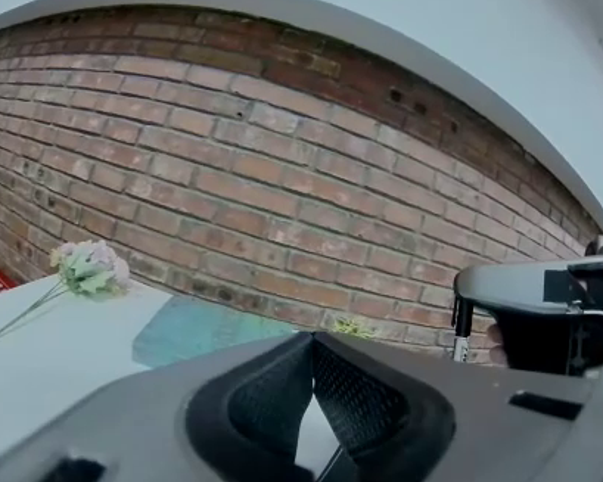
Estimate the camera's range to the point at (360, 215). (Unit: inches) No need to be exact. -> 20 inches
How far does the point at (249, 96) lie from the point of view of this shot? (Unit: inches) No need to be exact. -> 17 inches
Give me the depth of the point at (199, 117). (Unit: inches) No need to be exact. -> 17 inches
